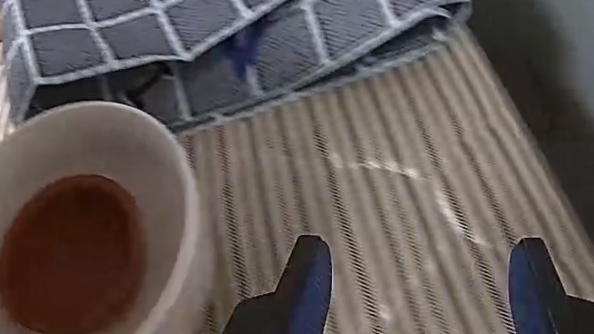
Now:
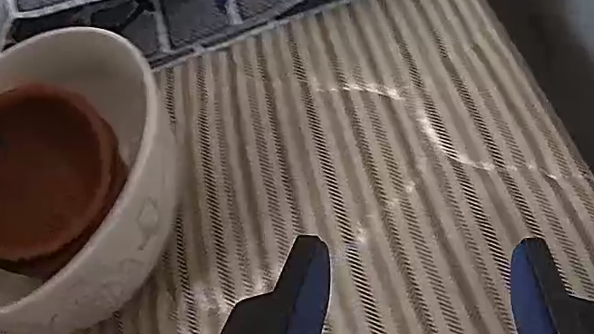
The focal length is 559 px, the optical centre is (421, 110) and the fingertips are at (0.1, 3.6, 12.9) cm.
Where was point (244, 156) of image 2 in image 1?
[269, 232]
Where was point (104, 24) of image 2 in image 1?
[125, 90]
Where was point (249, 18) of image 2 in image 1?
[269, 89]
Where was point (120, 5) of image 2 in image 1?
[140, 70]
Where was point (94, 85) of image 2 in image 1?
[124, 164]
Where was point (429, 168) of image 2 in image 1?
[447, 248]
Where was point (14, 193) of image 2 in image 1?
[42, 269]
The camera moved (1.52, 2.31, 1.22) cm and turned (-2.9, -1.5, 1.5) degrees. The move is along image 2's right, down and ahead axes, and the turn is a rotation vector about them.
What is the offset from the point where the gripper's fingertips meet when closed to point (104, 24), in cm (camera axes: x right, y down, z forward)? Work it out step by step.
Match in image 1: (125, 90)
Lens distortion: too large to triangulate
Estimated depth: about 25.5 cm
Right of the camera: about -16.5 cm
Down from the camera: about -4.5 cm
From the fingertips = (right, down, depth) - fingertips = (-16.5, -4.5, 25.5) - (0.1, 3.6, 12.9) = (-16.6, -8.1, 12.6) cm
Would closing now pinch that exact spot? no
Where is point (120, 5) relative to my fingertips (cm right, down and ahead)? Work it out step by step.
Match in image 1: (140, 70)
Lens distortion: too large to triangulate
Estimated depth: about 26.1 cm
Right of the camera: about -15.9 cm
Down from the camera: about -5.5 cm
From the fingertips = (right, down, depth) - fingertips = (-15.9, -5.5, 26.1) - (0.1, 3.6, 12.9) = (-16.0, -9.1, 13.2) cm
Would closing now pinch that exact spot? no
